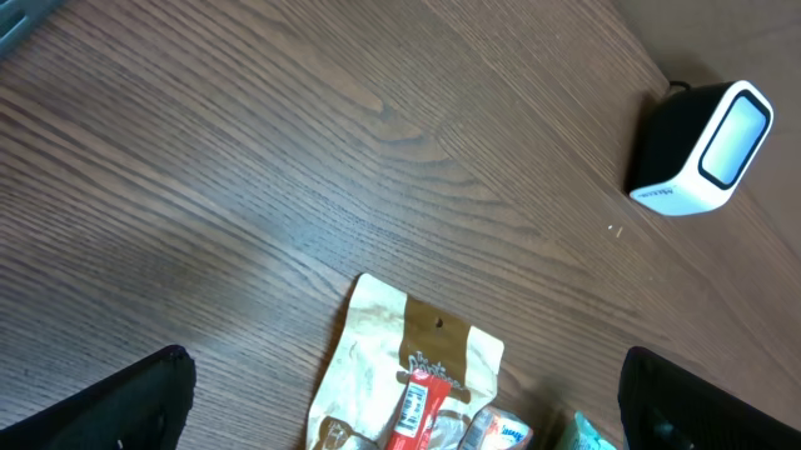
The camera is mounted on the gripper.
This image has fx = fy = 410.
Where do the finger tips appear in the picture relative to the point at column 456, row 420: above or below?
Above.

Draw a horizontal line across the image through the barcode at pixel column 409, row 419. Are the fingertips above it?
Yes.

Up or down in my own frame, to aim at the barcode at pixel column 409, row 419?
Down.

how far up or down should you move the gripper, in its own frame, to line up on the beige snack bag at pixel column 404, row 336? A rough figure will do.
Down: 13 cm.

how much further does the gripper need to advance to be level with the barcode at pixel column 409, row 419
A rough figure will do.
About 11 cm.

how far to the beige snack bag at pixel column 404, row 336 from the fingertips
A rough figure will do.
About 20 cm.

